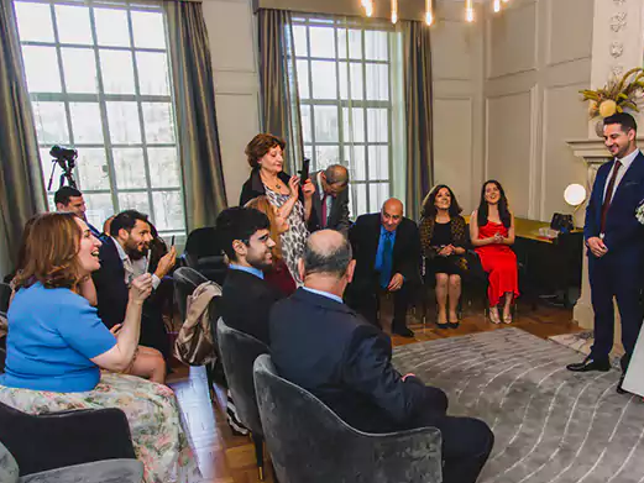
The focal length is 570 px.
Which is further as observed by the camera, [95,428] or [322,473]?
[95,428]

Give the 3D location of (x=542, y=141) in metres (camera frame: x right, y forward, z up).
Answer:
(2.22, 5.48, 1.01)

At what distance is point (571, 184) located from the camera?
199 inches

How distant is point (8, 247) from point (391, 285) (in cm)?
326

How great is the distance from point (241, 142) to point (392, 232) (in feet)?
6.80

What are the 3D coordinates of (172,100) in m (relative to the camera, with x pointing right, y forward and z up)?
(-1.34, 5.70, 1.30)

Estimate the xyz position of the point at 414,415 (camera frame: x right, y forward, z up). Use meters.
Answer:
(0.32, 1.86, -0.59)

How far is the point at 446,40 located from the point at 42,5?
3.84 m

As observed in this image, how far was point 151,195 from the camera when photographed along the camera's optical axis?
19.1 feet

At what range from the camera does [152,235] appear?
415 cm

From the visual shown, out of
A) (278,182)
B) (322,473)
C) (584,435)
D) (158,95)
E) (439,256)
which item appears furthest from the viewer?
(158,95)

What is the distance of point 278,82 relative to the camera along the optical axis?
5.75 meters

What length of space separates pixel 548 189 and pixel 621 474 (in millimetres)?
3590

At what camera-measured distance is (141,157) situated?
5764mm

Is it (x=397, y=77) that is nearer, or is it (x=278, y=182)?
(x=278, y=182)

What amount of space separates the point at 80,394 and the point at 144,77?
4.11 metres

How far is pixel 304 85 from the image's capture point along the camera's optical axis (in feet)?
19.8

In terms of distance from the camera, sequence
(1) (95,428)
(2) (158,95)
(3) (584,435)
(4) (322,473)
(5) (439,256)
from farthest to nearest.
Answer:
1. (2) (158,95)
2. (5) (439,256)
3. (3) (584,435)
4. (1) (95,428)
5. (4) (322,473)

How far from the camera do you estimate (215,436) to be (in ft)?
10.3

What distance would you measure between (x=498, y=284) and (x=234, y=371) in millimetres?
3088

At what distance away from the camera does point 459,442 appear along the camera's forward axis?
1.84m

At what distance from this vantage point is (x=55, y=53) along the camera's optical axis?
5.48 metres

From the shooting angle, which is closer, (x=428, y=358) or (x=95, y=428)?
(x=95, y=428)
